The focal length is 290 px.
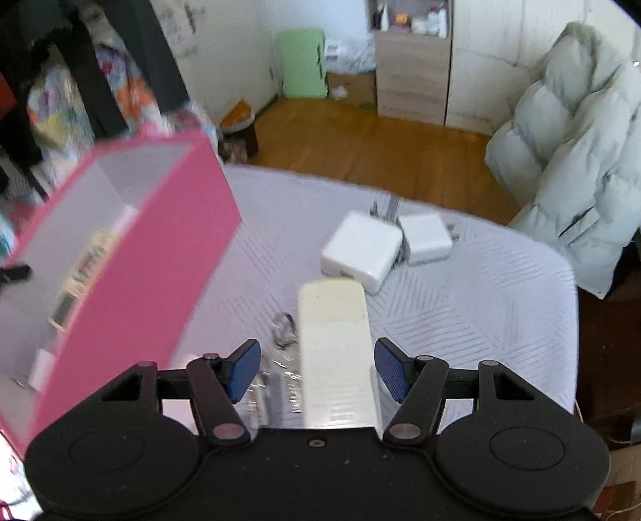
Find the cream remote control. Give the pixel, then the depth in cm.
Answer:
(335,353), 19.1 cm

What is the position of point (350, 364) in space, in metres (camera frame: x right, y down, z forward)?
(0.022, 0.055, 0.186)

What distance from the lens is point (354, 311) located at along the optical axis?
0.21 metres

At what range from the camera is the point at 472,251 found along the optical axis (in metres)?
0.26

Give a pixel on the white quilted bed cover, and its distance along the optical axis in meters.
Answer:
(481, 289), 0.236 meters

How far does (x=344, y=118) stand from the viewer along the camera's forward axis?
183.3cm

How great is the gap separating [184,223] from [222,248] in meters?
0.07

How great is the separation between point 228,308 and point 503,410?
0.24 meters

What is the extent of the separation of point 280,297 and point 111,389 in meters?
0.20

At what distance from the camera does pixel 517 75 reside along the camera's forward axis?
1124mm

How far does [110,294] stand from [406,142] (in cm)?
178.5

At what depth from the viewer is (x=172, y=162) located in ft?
0.85

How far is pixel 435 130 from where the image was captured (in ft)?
5.42

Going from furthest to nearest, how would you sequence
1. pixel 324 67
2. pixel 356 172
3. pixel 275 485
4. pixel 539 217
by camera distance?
pixel 324 67 > pixel 356 172 > pixel 539 217 > pixel 275 485

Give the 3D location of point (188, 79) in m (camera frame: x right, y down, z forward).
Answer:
(-0.725, -1.123, 1.292)

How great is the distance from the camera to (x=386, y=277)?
258mm

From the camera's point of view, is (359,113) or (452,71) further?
(359,113)

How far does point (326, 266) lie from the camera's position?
9.77 inches

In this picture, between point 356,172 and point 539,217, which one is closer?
point 539,217
